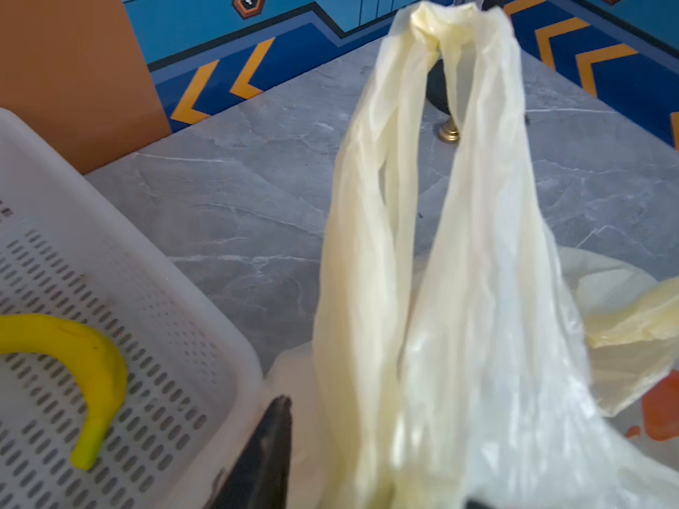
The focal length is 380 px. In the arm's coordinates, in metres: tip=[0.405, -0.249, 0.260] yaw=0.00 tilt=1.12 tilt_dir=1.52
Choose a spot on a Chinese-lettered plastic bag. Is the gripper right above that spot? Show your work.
Chinese-lettered plastic bag: at (451, 411)
Spot straight below the gripper: (321, 478)
Offset right in the image ≈ 0.021 m
Offset up in the image ≈ -0.002 m
Image right, in the arm's axes = (cos(yaw), sin(yaw)) = (cos(0.00), sin(0.00)) = (1.000, 0.000)
Image up, in the arm's axes = (-sin(yaw), cos(yaw)) = (0.000, 1.000)
Move = offset right · image right + offset up · image up = 0.021 · (1.000, 0.000) + (-0.002) · (0.000, 1.000) = (0.021, -0.002) m
Target = tip + move = (0.405, -0.249) + (0.021, -0.002) = (0.426, -0.251) m
Length of the move = √(0.021² + (-0.002)²) = 0.021 m
Lined up (within 0.02 m)? 0.021 ≥ 0.02, so no
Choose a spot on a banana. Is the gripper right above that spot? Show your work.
Banana: at (37, 334)
Spot straight below the gripper: (321, 478)
Offset right in the image ≈ -0.223 m
Offset up in the image ≈ 0.084 m
Image right, in the arm's axes = (cos(yaw), sin(yaw)) = (cos(0.00), sin(0.00)) = (1.000, 0.000)
Image up, in the arm's axes = (-sin(yaw), cos(yaw)) = (0.000, 1.000)
Move = offset right · image right + offset up · image up = -0.223 · (1.000, 0.000) + 0.084 · (0.000, 1.000) = (-0.223, 0.084) m
Target = tip + move = (0.405, -0.249) + (-0.223, 0.084) = (0.182, -0.165) m
Length of the move = √((-0.223)² + 0.084²) = 0.238 m
Lined up (within 0.02 m)? 0.238 ≥ 0.02, so no
